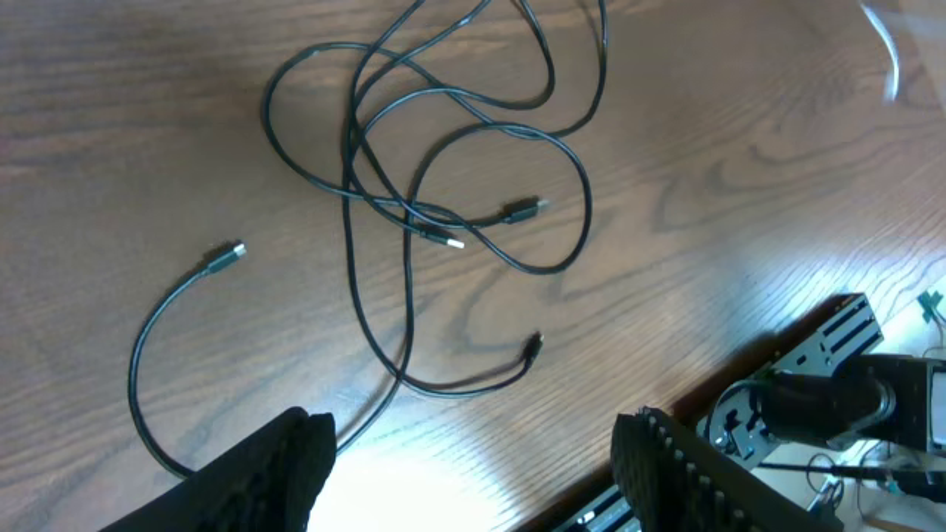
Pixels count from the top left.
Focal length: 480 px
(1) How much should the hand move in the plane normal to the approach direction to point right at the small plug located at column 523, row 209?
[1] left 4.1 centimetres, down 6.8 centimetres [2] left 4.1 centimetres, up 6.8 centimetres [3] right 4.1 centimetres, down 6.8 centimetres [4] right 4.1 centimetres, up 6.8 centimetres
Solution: 3
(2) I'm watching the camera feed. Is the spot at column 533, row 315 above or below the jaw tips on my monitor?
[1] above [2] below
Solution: 1
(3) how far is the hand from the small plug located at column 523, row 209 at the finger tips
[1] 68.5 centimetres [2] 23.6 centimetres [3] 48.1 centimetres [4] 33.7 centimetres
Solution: 4
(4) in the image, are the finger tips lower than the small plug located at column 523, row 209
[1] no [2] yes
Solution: 2
